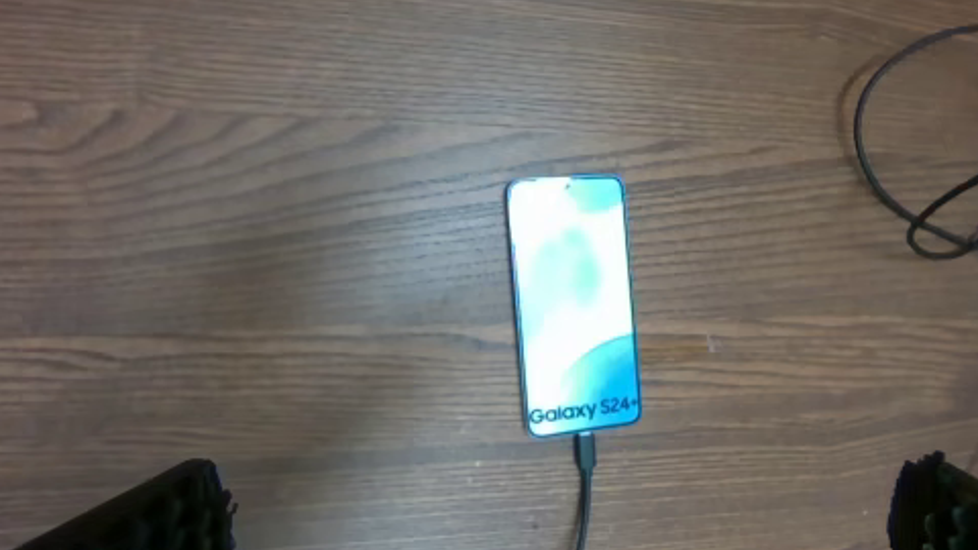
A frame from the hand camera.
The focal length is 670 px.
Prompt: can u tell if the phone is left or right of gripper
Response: right

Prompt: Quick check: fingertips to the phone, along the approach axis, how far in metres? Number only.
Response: 0.275

